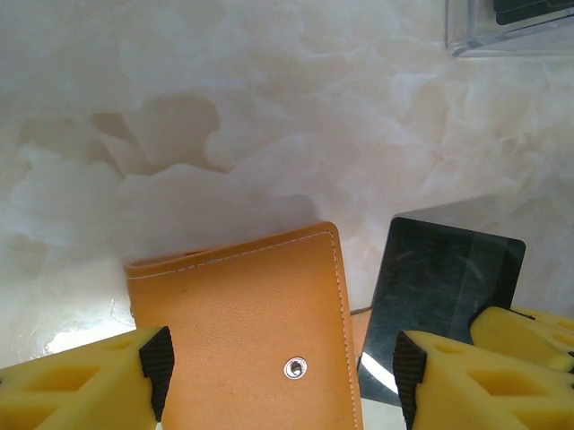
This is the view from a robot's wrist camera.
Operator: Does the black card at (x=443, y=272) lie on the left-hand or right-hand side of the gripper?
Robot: right
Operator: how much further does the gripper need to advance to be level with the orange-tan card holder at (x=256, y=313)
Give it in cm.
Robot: 2.8 centimeters
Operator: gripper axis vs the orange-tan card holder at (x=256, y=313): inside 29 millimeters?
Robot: yes
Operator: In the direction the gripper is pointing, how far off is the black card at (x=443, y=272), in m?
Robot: 0.056 meters
